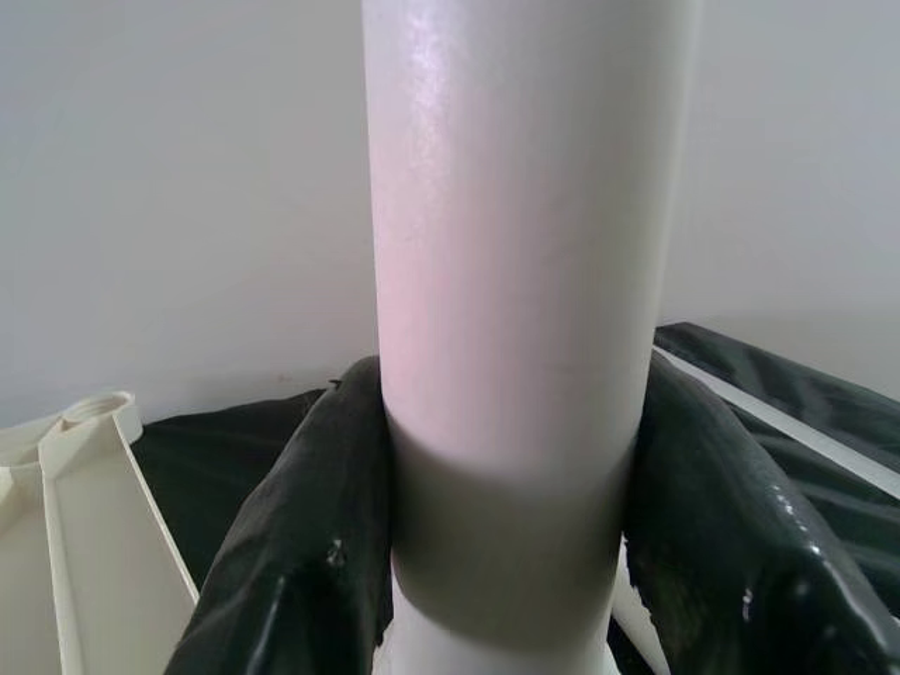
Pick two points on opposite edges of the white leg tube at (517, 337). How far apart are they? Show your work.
Real size ≈ 3.3 cm
Edge pixels: (380, 337), (650, 337)
Size in the image = 650 - 380 = 270 px
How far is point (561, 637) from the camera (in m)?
0.078
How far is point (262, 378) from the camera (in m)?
0.533
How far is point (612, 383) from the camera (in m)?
0.066
